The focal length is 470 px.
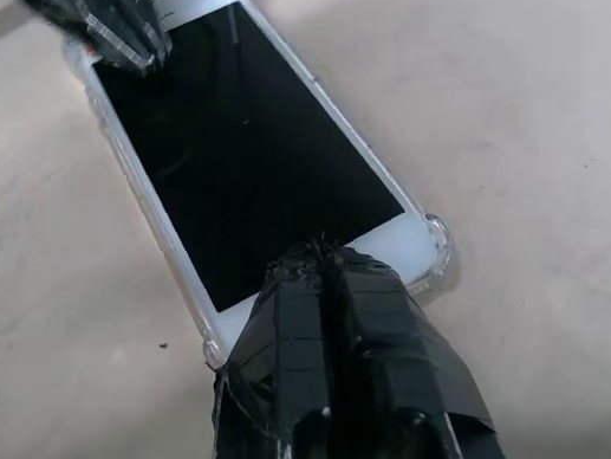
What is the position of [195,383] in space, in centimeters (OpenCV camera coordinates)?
(-2.5, 3.5, 10.4)

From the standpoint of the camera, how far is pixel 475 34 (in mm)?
147

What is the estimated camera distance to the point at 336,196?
0.117 meters

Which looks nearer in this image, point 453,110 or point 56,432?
point 56,432

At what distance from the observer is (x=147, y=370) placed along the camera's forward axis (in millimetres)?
105

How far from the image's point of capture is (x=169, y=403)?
0.102 metres

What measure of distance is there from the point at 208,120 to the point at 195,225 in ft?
0.107

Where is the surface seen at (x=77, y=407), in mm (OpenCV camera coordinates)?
(-52, 41, 103)

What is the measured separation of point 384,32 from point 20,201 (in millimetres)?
121

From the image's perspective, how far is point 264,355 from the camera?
2.43 inches

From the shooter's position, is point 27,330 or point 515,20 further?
point 515,20

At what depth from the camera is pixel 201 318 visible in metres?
0.107

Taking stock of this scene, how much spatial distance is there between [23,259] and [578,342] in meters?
0.137

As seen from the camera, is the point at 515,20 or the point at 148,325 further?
the point at 515,20

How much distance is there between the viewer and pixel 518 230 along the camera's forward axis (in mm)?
117

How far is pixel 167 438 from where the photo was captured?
9.9 cm

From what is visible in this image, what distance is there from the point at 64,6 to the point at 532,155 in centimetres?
12.8

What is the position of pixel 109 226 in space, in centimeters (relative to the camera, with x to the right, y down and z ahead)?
(-5.3, -0.1, 12.3)

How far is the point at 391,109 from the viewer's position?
13.4 centimetres

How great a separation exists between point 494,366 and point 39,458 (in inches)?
4.00

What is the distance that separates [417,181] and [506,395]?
54mm
